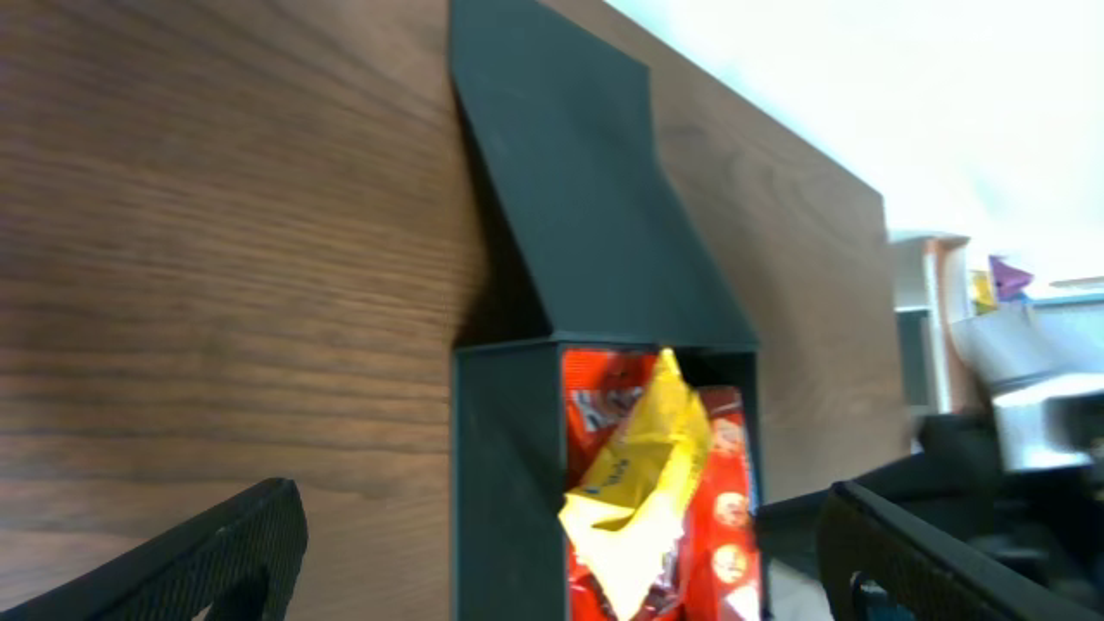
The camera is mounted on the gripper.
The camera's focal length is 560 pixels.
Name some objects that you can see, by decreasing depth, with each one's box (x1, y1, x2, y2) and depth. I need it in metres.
black open box: [450, 0, 762, 621]; 0.316 m
red snack packet: [562, 348, 656, 490]; 0.288 m
yellow snack packet: [559, 348, 711, 619]; 0.241 m

